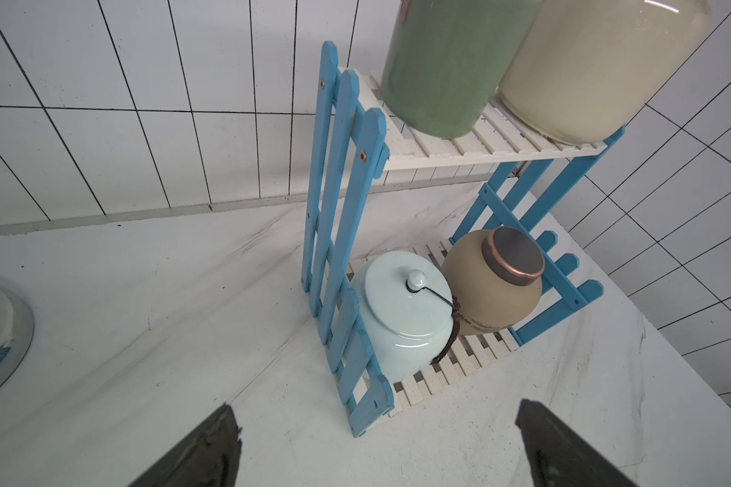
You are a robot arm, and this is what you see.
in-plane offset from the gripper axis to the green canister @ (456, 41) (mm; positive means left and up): [-47, 116]
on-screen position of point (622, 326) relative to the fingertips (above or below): above
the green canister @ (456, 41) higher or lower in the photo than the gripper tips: higher
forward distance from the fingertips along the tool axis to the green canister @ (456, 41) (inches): 5.0
